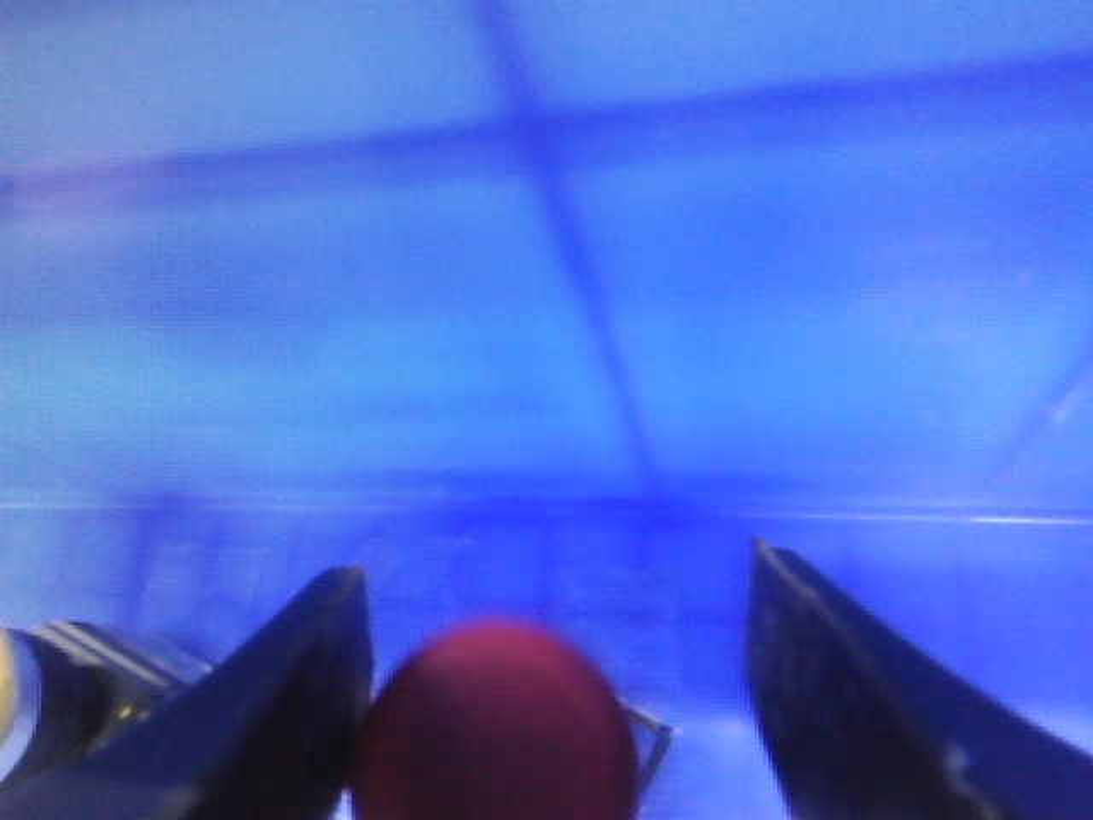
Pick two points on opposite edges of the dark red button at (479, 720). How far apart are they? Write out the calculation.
True span ≈ 3.2 cm
Edge pixels: (364, 720), (631, 720)
Span in pixels = 631 - 364 = 267 px
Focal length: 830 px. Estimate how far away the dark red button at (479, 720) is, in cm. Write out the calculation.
Distance = focal length * true span / span in pixels = 830 * 3.2 / 267 = 9.9 cm
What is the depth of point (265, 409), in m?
0.16
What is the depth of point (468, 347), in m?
0.14
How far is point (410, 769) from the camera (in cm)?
9.8
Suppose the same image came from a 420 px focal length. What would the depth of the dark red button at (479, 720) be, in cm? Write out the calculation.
Distance = focal length * true span / span in pixels = 420 * 3.2 / 267 = 5.0 cm
